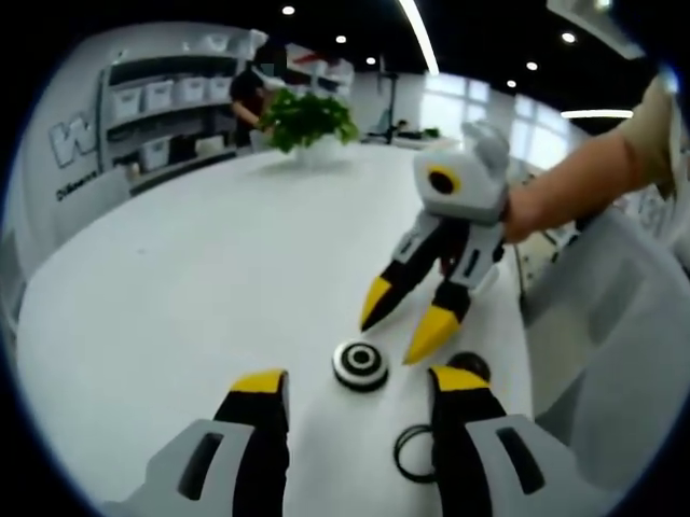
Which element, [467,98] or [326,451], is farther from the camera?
[467,98]

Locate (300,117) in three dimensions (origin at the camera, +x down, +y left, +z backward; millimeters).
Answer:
(-459, 167, -597)

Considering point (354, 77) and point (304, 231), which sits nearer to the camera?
point (304, 231)

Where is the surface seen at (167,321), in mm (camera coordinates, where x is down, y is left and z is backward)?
(62, 201, -182)

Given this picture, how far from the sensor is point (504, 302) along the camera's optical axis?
0.244 m

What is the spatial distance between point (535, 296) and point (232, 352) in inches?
14.17

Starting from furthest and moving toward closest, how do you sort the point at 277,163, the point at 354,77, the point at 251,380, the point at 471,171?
the point at 354,77 > the point at 277,163 > the point at 471,171 > the point at 251,380

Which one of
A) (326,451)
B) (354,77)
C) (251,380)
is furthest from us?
(354,77)

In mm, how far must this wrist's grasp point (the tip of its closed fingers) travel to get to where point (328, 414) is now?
58

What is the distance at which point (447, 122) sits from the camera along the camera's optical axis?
12.128 feet

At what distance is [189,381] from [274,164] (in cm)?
86.4

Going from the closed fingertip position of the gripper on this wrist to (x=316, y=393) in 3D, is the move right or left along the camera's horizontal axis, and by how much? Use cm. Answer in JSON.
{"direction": "left", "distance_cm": 3.1}

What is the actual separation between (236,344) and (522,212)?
299 millimetres

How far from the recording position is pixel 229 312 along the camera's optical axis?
0.206 m

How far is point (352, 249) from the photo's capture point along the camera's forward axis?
32.0cm

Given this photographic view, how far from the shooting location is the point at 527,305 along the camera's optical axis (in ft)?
0.803

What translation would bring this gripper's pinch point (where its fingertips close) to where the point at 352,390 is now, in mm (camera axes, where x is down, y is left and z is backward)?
(37, 5, -40)

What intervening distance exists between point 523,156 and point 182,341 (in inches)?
212.08

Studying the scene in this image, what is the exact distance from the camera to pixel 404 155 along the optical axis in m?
1.223

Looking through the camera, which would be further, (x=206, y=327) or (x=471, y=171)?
(x=206, y=327)

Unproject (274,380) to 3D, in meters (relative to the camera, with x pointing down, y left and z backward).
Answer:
(0.054, 0.037, -0.093)

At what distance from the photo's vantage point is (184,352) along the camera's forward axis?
0.519 feet

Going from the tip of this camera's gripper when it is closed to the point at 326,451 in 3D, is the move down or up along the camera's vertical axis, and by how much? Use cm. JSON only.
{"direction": "down", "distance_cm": 6.6}

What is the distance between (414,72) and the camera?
3.380 m

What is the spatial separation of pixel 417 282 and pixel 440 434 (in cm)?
15.4

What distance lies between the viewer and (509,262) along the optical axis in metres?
0.324

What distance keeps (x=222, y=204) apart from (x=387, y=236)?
0.378 meters
